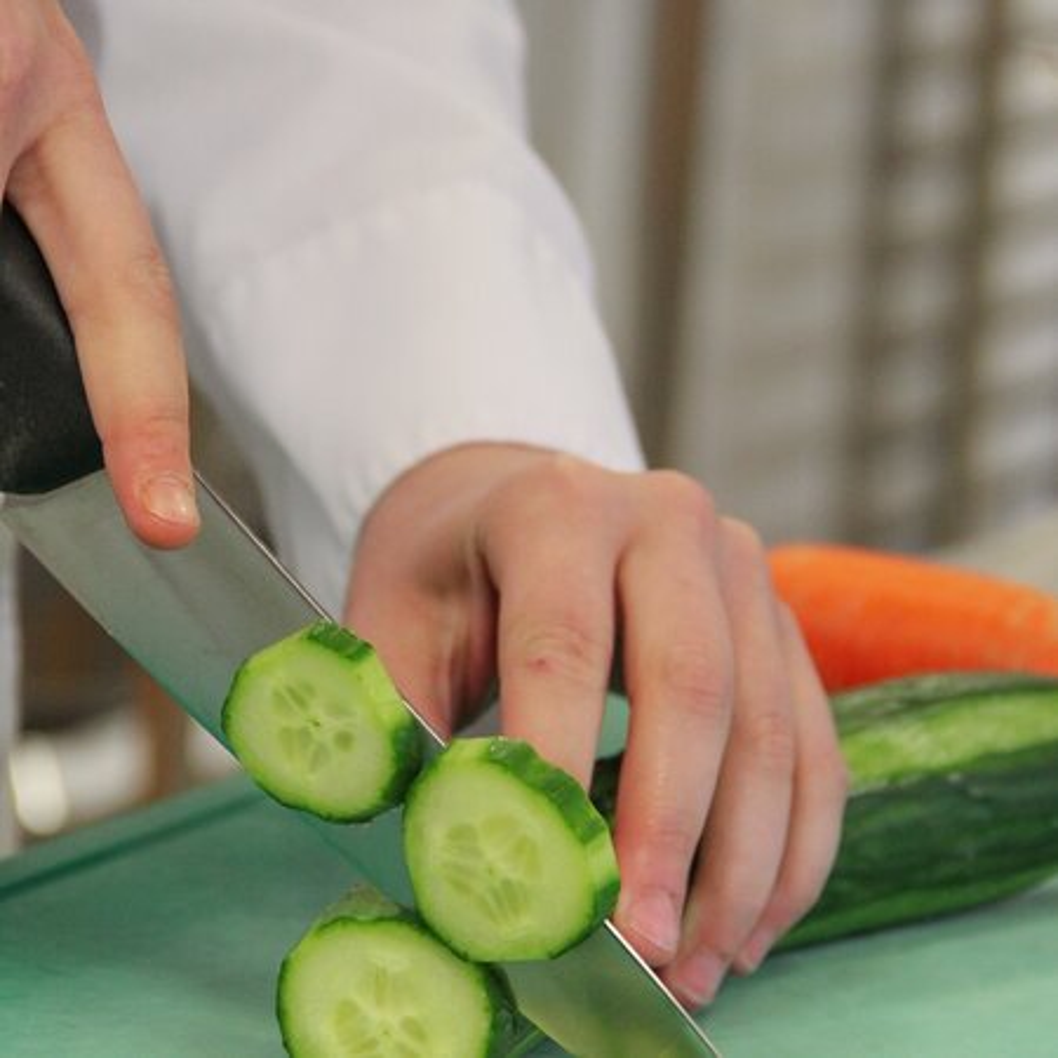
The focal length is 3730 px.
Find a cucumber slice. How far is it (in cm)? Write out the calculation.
Location: (506, 852)
Opposite edges: (438, 755), (570, 946)
Apparent size = sqrt((570 - 438)^2 + (946 - 755)^2) = 232 px
Real size: about 4.0 cm
Distance = focal length * real size / apparent size = 3730 * 4.0 / 232 = 64.3 cm
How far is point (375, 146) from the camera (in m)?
0.883
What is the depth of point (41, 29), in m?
0.682
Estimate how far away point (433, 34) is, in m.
0.902
